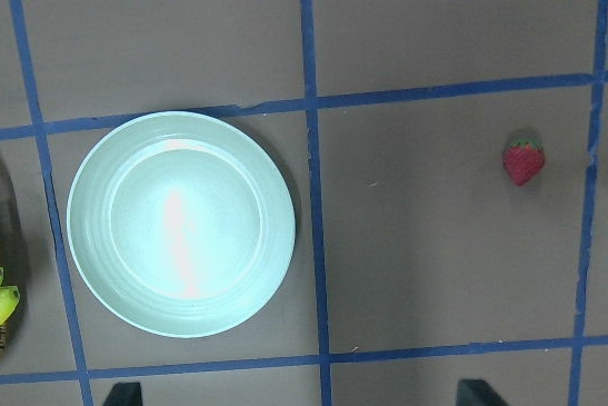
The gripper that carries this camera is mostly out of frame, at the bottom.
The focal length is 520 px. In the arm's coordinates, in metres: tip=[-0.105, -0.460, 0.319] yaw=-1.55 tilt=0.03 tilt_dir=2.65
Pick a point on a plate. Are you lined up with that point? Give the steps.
Plate: at (181, 211)
Going straight down, the gripper lands at: (287, 229)
Gap right in the picture ≈ -0.093 m
Gap up in the picture ≈ 0.016 m
Picture right, in the arm's axes = (cos(yaw), sin(yaw)) = (cos(-1.55), sin(-1.55)) = (0.021, -1.000)
Picture up, in the arm's axes = (-sin(yaw), cos(yaw)) = (1.000, 0.021)
Move = gap right × picture right + gap up × picture up = -0.093 × (0.021, -1.000) + 0.016 × (1.000, 0.021) = (0.014, 0.093) m
Goal = tip + move = (-0.105, -0.460) + (0.014, 0.093) = (-0.091, -0.367) m
Length of the move = √(0.014² + 0.093²) = 0.094 m
Lined up (within 0.02 m)? 0.094 ≥ 0.02, so no
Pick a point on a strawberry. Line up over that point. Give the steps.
Strawberry: at (522, 158)
Going straight down, the gripper lands at: (287, 229)
Gap right in the picture ≈ 0.191 m
Gap up in the picture ≈ 0.058 m
Picture right, in the arm's axes = (cos(yaw), sin(yaw)) = (cos(-1.55), sin(-1.55)) = (0.021, -1.000)
Picture up, in the arm's axes = (-sin(yaw), cos(yaw)) = (1.000, 0.021)
Move = gap right × picture right + gap up × picture up = 0.191 × (0.021, -1.000) + 0.058 × (1.000, 0.021) = (0.062, -0.190) m
Goal = tip + move = (-0.105, -0.460) + (0.062, -0.190) = (-0.043, -0.650) m
Length of the move = √(0.062² + (-0.190)²) = 0.200 m
Already lined up (within 0.02 m)? 0.200 ≥ 0.02, so no
